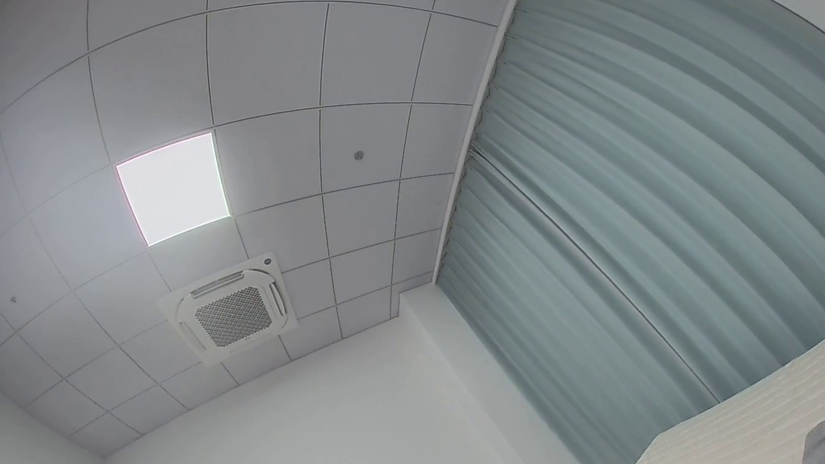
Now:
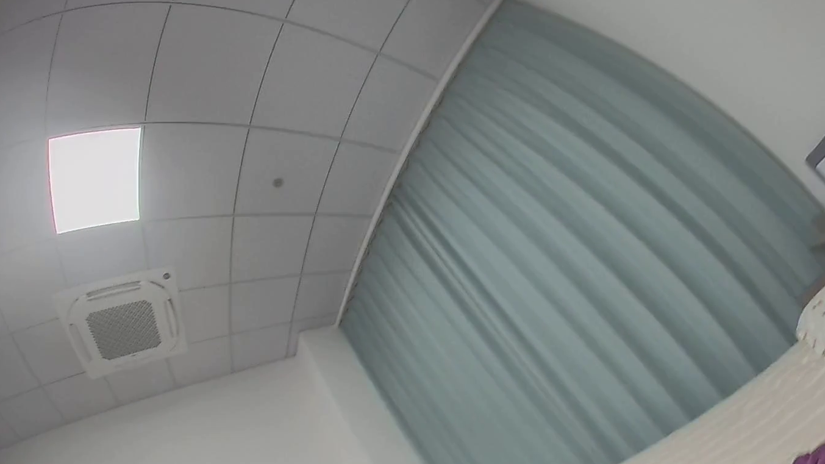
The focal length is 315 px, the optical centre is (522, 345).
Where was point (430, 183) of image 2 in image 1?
[509, 130]
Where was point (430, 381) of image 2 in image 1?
[533, 325]
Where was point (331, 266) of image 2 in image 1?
[422, 227]
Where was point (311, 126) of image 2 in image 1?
[381, 95]
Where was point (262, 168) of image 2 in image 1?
[341, 145]
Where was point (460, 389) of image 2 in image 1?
[564, 331]
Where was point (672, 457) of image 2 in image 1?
[793, 386]
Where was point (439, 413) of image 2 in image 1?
[544, 356]
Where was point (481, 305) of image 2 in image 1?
[580, 244]
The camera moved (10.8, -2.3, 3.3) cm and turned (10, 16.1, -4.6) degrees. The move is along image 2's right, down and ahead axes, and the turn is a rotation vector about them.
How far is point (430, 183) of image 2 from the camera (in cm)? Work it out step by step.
Match in image 1: (509, 130)
Lens distortion: too large to triangulate
Depth by eye ≈ 205.9 cm
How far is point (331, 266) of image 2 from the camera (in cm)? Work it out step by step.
Match in image 1: (422, 227)
Lens distortion: too large to triangulate
Depth by eye ≈ 250.6 cm
